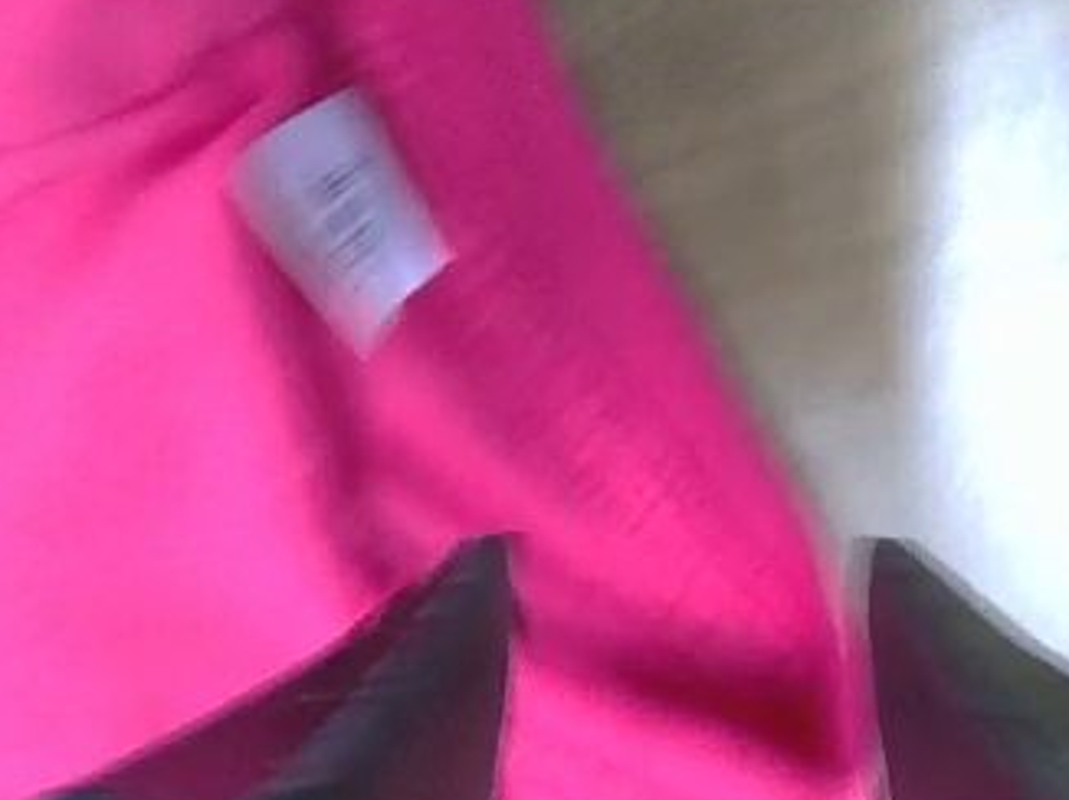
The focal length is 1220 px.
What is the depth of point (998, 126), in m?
0.179
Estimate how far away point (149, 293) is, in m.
0.190
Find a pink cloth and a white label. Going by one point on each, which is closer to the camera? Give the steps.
Pink cloth: pixel (1, 463), depth ≈ 20.3 cm
White label: pixel (329, 201), depth ≈ 17.8 cm
Compare the depths: 17.8 < 20.3
Closer to the camera: white label
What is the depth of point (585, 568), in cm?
20.1
